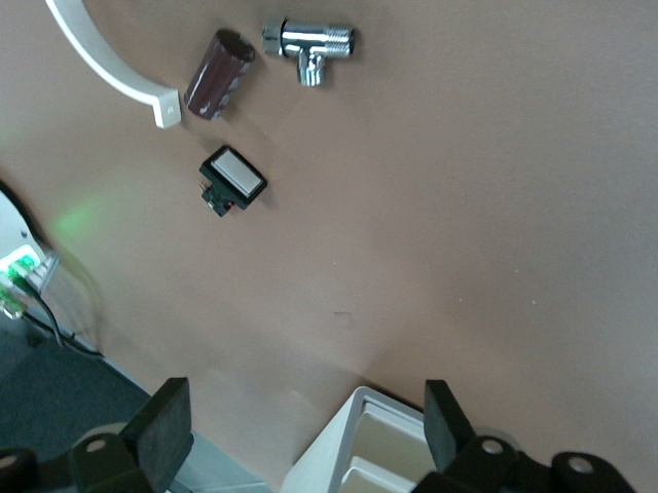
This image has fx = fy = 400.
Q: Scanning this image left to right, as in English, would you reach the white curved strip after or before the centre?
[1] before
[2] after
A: [1] before
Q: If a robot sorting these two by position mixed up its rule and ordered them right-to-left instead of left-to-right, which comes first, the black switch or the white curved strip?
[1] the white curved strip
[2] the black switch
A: [2] the black switch
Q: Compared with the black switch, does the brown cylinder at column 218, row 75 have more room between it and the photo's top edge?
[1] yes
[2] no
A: [2] no
